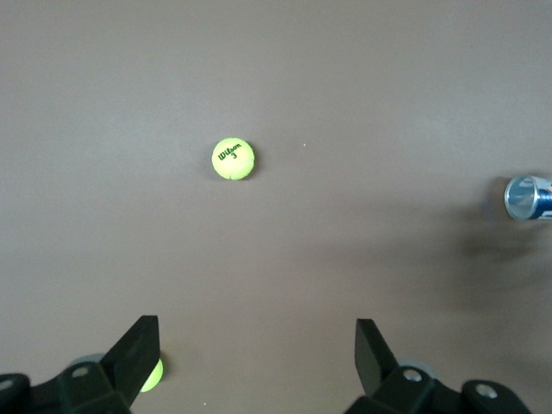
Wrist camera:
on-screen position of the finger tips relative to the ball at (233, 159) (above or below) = below
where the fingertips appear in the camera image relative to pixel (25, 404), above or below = above
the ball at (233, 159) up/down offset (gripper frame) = up 11.1 centimeters
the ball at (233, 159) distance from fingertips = 39.4 centimeters
